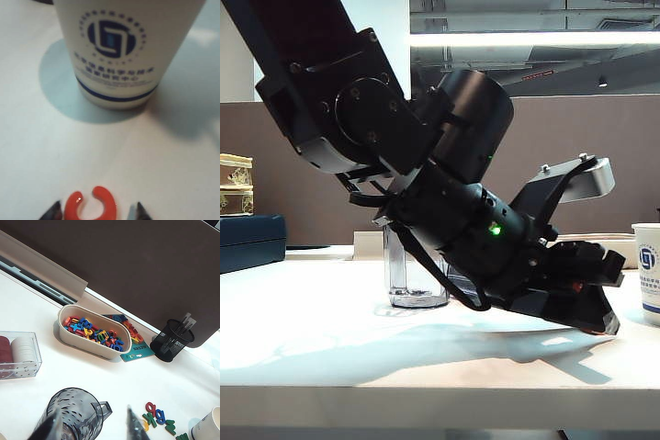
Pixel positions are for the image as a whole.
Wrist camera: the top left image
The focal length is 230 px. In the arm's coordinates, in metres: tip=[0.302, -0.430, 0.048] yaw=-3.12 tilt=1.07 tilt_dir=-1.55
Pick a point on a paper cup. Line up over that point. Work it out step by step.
Paper cup: at (118, 50)
Going straight down, the gripper lands at: (98, 216)
Error right in the image: about 0.007 m
Error up in the image: about 0.050 m
Image right, in the arm's axes = (cos(yaw), sin(yaw)) = (cos(-3.12), sin(-3.12)) = (-1.000, -0.022)
Image up, in the arm's axes = (-sin(yaw), cos(yaw)) = (0.022, -1.000)
Move = error right * image right + error up * image up = 0.007 * (-1.000, -0.022) + 0.050 * (0.022, -1.000) = (-0.006, -0.050) m
Target = tip + move = (0.302, -0.430) + (-0.006, -0.050) = (0.296, -0.480) m
Length of the move = sqrt((-0.006)^2 + (-0.050)^2) = 0.050 m
Lined up before the move (within 0.02 m)? 0.050 >= 0.02, so no
